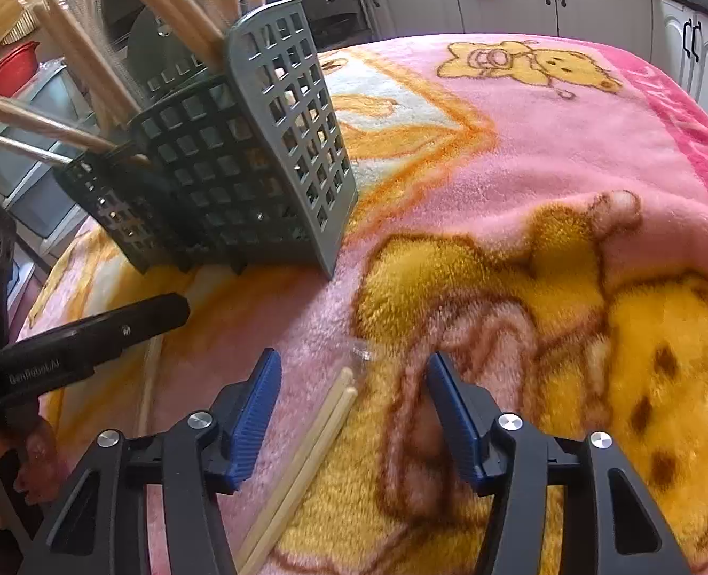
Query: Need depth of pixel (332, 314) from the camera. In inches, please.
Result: Close to 5.8 in.
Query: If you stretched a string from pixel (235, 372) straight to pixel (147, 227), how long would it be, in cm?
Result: Approximately 10.8 cm.
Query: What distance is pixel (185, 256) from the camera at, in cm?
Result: 19.2 cm.
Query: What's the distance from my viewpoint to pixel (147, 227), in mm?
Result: Somewhere near 171 mm.
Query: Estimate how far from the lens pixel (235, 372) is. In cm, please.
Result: About 14.4 cm.
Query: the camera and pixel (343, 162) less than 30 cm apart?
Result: yes
